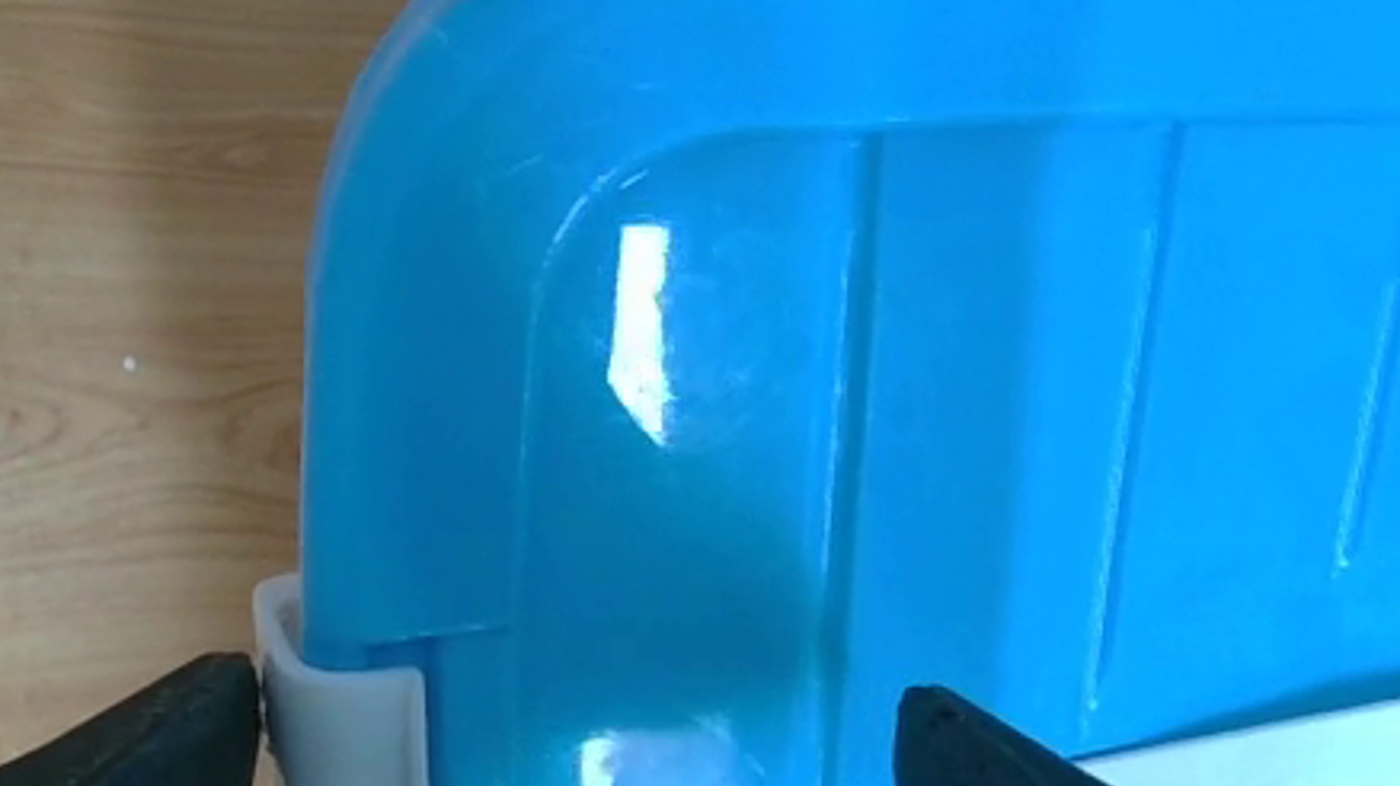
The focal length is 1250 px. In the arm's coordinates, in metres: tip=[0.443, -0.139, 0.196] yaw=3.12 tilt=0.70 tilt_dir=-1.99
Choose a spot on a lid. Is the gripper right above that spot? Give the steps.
Lid: pixel (1040, 311)
Where the gripper would land: (572, 700)
Offset right in the picture ≈ 0.055 m
Offset up in the picture ≈ 0.046 m
Picture right, in the arm's axes = (cos(yaw), sin(yaw)) = (cos(3.12), sin(3.12)) = (-1.000, 0.022)
Picture up, in the arm's axes = (-sin(yaw), cos(yaw)) = (-0.022, -1.000)
Move = offset right × picture right + offset up × picture up = 0.055 × (-1.000, 0.022) + 0.046 × (-0.022, -1.000) = (-0.056, -0.045) m
Goal = tip + move = (0.443, -0.139) + (-0.056, -0.045) = (0.387, -0.184) m
Distance to move = √((-0.056)² + (-0.045)²) = 0.072 m
Lined up (within 0.02 m)? 0.072 ≥ 0.02, so no
